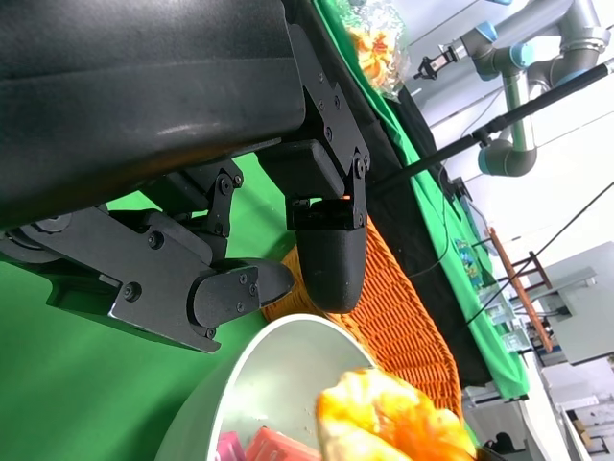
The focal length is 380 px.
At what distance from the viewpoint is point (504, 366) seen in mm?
947

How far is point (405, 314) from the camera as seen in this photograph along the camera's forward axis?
0.470m

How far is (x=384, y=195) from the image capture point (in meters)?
0.843

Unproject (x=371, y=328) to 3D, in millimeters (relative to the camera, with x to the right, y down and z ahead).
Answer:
(73, 123, 474)

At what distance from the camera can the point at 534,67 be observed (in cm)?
138.6

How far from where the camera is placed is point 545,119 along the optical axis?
5.369ft

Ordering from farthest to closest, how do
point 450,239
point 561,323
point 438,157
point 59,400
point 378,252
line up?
1. point 561,323
2. point 450,239
3. point 438,157
4. point 378,252
5. point 59,400

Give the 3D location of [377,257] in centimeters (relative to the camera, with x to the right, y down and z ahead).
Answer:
(7.6, 3.2, 45.1)

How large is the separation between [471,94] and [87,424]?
1763 mm

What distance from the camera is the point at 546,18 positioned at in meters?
1.272

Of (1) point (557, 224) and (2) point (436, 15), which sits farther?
(1) point (557, 224)

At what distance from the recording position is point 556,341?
1.312 metres

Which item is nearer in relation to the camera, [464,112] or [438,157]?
[438,157]

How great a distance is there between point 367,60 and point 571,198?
1.454 metres

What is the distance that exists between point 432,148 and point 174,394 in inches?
43.36

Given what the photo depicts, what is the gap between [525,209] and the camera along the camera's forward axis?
180.4 cm

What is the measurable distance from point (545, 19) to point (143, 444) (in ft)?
5.333

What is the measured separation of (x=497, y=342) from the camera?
0.945m

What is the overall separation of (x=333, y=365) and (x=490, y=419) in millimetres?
2455

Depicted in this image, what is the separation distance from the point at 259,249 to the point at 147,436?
201 millimetres

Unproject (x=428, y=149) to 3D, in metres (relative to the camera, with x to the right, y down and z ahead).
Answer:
(0.345, -0.247, 1.133)

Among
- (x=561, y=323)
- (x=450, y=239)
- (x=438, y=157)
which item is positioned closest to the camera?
(x=438, y=157)

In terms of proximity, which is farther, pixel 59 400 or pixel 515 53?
pixel 515 53
